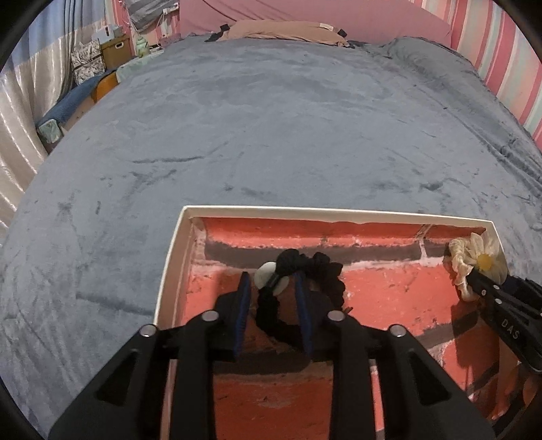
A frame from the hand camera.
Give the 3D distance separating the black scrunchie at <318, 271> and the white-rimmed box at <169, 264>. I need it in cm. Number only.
9.4
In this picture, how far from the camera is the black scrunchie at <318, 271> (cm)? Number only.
13.3
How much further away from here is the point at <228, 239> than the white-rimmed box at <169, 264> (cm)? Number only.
4.7
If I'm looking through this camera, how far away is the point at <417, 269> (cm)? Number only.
14.4
